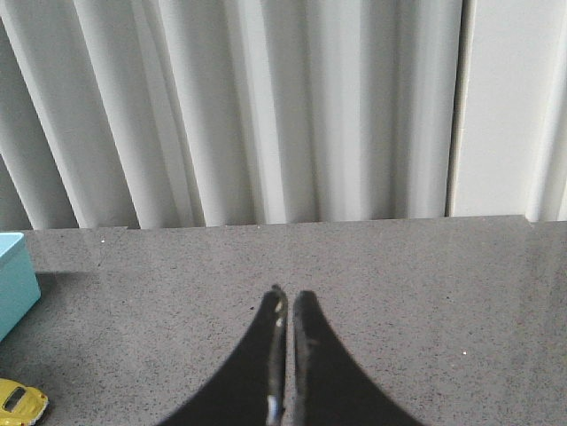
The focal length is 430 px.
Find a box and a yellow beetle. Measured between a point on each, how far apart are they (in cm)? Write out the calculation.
Box: pixel (19, 283), depth ~ 59.5 cm
Yellow beetle: pixel (24, 403), depth ~ 45.0 cm
Difference in the image plane ~ 13.5 cm
Depth difference = 59.5 - 45.0 = 14.5 cm
Total distance = sqrt(difference in the image plane**2 + depth difference**2) = sqrt(13.5**2 + 14.5**2) = 19.8 cm
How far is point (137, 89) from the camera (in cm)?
69.1
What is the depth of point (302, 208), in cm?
75.6
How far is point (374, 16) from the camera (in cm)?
59.0
